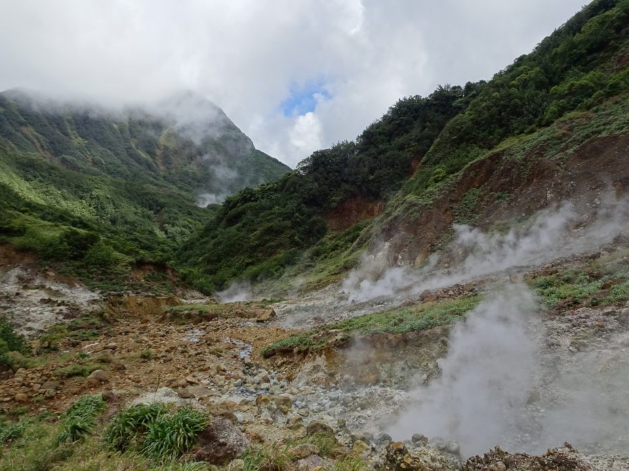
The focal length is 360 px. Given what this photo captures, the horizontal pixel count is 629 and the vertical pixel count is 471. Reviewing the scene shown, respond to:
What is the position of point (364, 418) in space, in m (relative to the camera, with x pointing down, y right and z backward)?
(3.06, 0.84, -6.03)

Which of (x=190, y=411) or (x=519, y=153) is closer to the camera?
(x=190, y=411)

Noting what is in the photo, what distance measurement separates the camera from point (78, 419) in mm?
5285

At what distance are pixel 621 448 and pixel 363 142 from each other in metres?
37.6

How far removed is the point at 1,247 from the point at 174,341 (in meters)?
14.2

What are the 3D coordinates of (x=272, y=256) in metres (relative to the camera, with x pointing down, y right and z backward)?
(1.99, -4.02, -35.05)

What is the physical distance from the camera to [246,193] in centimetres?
4685

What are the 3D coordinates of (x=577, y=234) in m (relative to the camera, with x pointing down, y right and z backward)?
(-0.04, 10.07, -13.48)

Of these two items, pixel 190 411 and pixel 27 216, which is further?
pixel 27 216

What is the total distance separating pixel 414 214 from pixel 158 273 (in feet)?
59.3

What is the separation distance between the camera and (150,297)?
2112cm

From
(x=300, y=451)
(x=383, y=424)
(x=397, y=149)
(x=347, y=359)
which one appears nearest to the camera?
(x=300, y=451)

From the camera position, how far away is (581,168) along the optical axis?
1580 cm

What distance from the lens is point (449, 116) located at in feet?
114

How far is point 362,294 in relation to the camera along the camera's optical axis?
1845 cm

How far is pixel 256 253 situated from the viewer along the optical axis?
36.4 metres

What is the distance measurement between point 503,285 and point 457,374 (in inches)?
195

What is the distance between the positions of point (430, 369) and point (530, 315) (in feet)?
8.39

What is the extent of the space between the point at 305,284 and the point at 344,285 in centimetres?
429

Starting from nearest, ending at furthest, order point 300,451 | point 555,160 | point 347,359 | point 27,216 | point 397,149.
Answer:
1. point 300,451
2. point 347,359
3. point 555,160
4. point 27,216
5. point 397,149

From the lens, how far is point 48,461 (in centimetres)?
445

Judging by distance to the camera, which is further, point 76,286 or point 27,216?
point 27,216

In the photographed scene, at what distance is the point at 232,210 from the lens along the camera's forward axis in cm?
4579
